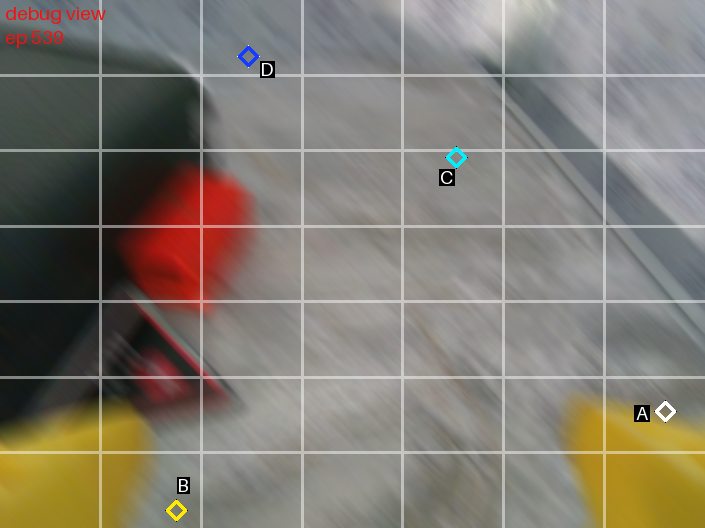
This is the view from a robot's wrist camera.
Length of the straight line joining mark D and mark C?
0.209 m
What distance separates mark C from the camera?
Maybe 0.304 m.
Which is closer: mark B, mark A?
Mark B, it seems.
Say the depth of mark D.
It's 0.375 m away.
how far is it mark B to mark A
approx 0.200 m
